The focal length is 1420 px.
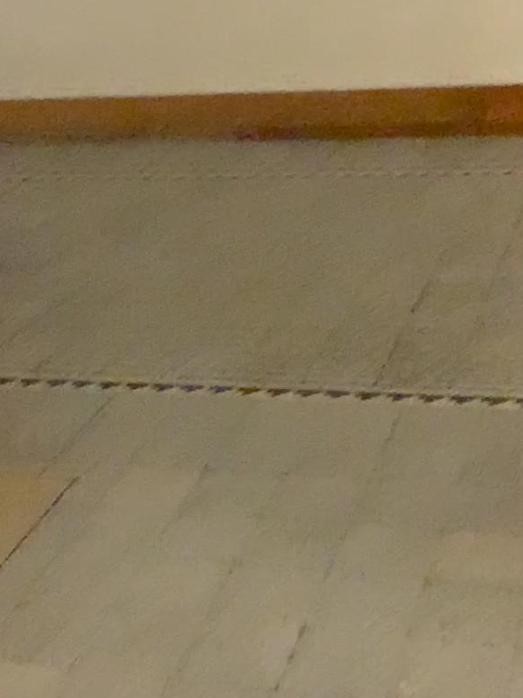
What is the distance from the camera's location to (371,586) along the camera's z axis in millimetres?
2901

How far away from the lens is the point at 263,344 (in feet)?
13.5

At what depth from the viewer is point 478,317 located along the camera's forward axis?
164 inches

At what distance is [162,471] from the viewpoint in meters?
3.46

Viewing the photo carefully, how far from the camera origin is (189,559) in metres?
3.06

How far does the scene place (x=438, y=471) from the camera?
10.9 ft
